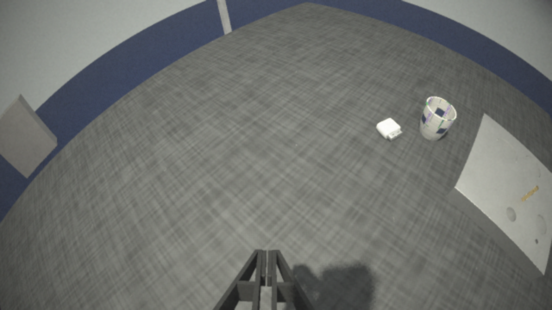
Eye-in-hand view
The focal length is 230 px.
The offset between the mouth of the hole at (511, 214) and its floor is 10 millimeters.
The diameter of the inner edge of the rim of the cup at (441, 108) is 43 millimeters.
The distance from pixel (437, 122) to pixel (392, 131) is 63 millimeters.
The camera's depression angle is 53°.
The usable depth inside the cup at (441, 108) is 40 millimeters.
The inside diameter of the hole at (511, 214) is 20 millimeters.
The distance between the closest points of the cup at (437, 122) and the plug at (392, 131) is 33 millimeters.
